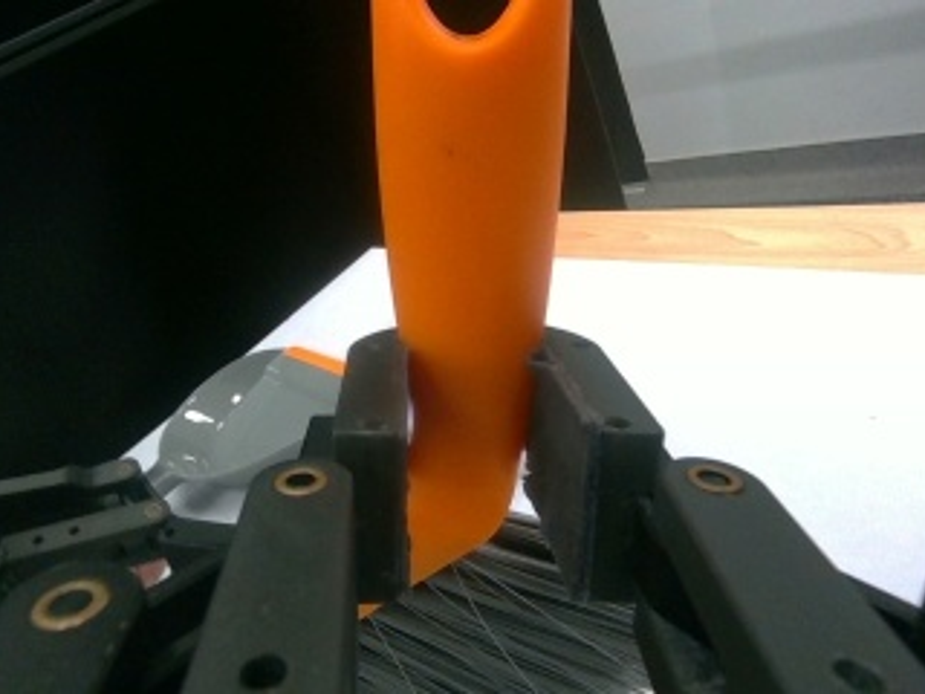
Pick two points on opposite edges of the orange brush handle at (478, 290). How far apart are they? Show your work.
Real size ≈ 2.3 cm
Opposite edges: (394, 290), (547, 290)
Apparent size = 547 - 394 = 153 px
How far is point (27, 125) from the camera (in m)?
0.752
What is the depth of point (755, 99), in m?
1.555
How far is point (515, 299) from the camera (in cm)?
9.0
